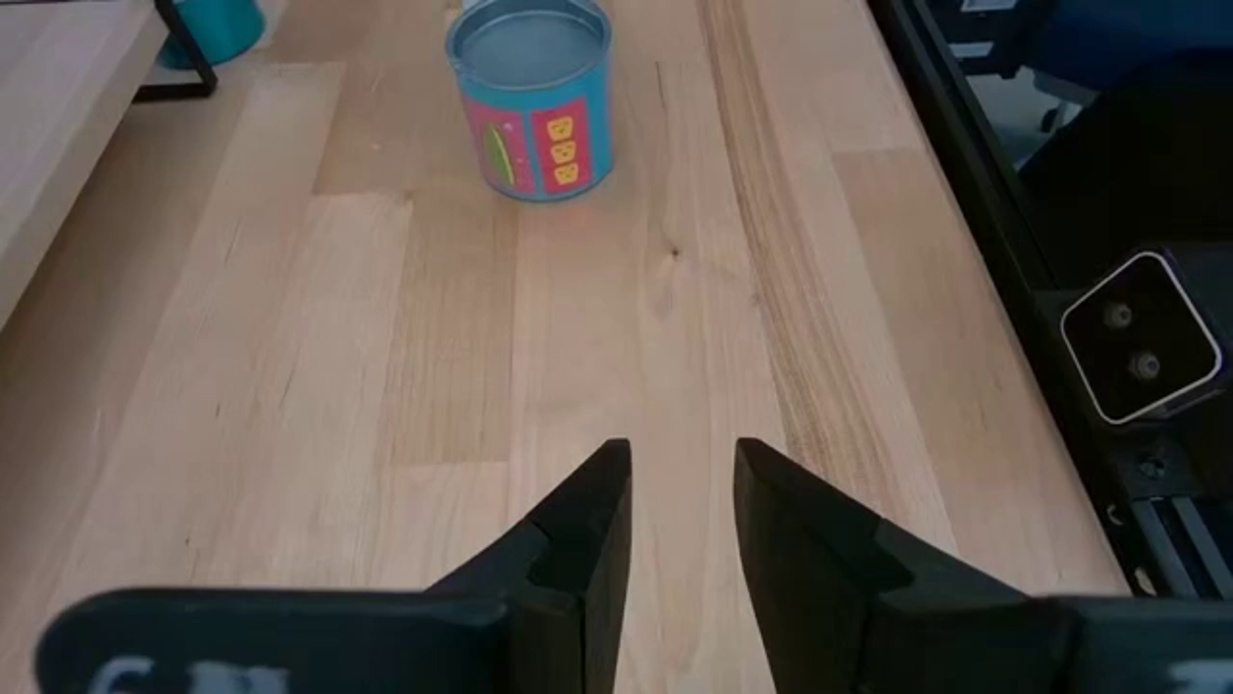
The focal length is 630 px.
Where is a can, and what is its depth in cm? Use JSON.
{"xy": [524, 45], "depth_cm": 24.4}
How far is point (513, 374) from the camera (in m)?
0.231
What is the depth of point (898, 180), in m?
0.275
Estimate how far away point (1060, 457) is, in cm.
21.3
